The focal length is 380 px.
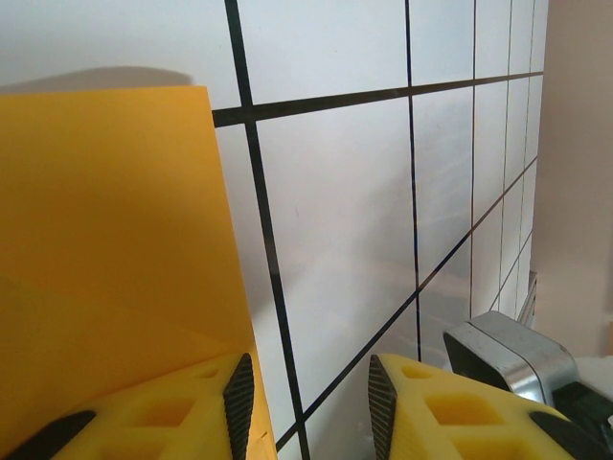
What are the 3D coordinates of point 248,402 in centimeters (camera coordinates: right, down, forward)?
(-1.4, 4.3, 9.6)

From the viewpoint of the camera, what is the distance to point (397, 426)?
0.230ft

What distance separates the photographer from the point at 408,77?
166 mm

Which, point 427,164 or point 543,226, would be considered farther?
point 543,226

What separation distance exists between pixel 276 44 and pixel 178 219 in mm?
56

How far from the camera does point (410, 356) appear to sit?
20.3 cm

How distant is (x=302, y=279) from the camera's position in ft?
0.396

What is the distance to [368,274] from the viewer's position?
0.511ft

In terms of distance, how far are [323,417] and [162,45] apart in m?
0.129

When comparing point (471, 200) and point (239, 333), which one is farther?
point (471, 200)

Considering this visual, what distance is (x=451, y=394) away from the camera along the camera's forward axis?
0.233ft

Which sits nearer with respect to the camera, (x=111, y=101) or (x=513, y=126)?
(x=111, y=101)

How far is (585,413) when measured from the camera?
0.347 ft

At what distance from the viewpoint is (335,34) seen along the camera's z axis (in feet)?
0.398

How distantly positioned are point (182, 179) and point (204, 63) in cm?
2.8

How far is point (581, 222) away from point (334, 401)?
558 mm

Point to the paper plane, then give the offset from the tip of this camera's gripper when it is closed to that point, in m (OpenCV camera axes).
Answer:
[105,240], offset (-0.037, -0.033, -0.027)

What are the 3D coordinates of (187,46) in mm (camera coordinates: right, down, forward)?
(-25, -40, 81)
